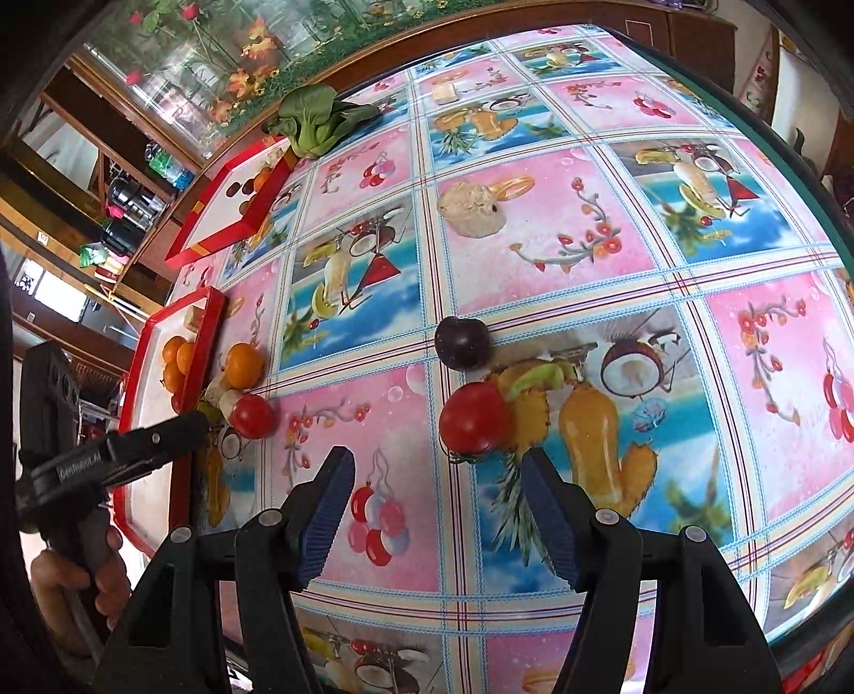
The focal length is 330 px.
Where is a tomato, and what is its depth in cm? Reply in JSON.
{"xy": [475, 413], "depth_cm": 14.0}
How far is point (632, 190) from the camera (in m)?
0.172
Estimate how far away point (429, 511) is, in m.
0.156
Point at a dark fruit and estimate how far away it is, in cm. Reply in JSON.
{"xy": [460, 340], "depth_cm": 15.9}
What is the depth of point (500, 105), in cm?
25.8
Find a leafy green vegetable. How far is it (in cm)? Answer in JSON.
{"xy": [315, 121], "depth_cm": 30.9}
